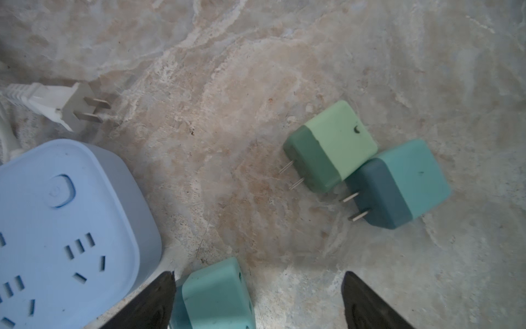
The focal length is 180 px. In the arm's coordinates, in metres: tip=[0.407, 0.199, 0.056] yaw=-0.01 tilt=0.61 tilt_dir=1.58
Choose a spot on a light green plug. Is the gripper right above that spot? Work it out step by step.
Light green plug: at (336, 142)
Going straight down, the gripper lands at: (252, 260)
Gap right in the picture ≈ 0.052 m
Gap up in the picture ≈ 0.072 m
Picture right, in the arm's axes = (cos(yaw), sin(yaw)) = (cos(-0.01), sin(-0.01)) = (1.000, -0.010)
Picture up, in the arm's axes = (-sin(yaw), cos(yaw)) = (0.010, 1.000)
Move = gap right × picture right + gap up × picture up = 0.052 × (1.000, -0.010) + 0.072 × (0.010, 1.000) = (0.053, 0.071) m
Goal = tip + move = (0.407, 0.199) + (0.053, 0.071) = (0.460, 0.270) m
Distance to move = √(0.053² + 0.071²) = 0.089 m
Lined up (within 0.02 m)? 0.089 ≥ 0.02, so no
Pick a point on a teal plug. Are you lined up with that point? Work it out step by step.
Teal plug: at (216, 296)
Going straight down, the gripper lands at: (252, 260)
Gap right in the picture ≈ -0.020 m
Gap up in the picture ≈ -0.012 m
Picture right, in the arm's axes = (cos(yaw), sin(yaw)) = (cos(-0.01), sin(-0.01)) = (1.000, -0.010)
Picture up, in the arm's axes = (-sin(yaw), cos(yaw)) = (0.010, 1.000)
Move = gap right × picture right + gap up × picture up = -0.020 × (1.000, -0.010) + (-0.012) × (0.010, 1.000) = (-0.020, -0.012) m
Goal = tip + move = (0.407, 0.199) + (-0.020, -0.012) = (0.387, 0.187) m
Distance to move = √((-0.020)² + (-0.012)²) = 0.023 m
Lined up (within 0.02 m)? 0.023 ≥ 0.02, so no
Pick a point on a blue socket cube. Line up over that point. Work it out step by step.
Blue socket cube: at (65, 227)
Going straight down, the gripper lands at: (252, 260)
Gap right in the picture ≈ -0.104 m
Gap up in the picture ≈ 0.026 m
Picture right, in the arm's axes = (cos(yaw), sin(yaw)) = (cos(-0.01), sin(-0.01)) = (1.000, -0.010)
Picture up, in the arm's axes = (-sin(yaw), cos(yaw)) = (0.010, 1.000)
Move = gap right × picture right + gap up × picture up = -0.104 × (1.000, -0.010) + 0.026 × (0.010, 1.000) = (-0.104, 0.027) m
Goal = tip + move = (0.407, 0.199) + (-0.104, 0.027) = (0.303, 0.226) m
Distance to move = √((-0.104)² + 0.027²) = 0.107 m
Lined up to begin with (within 0.02 m)? 0.107 ≥ 0.02, so no
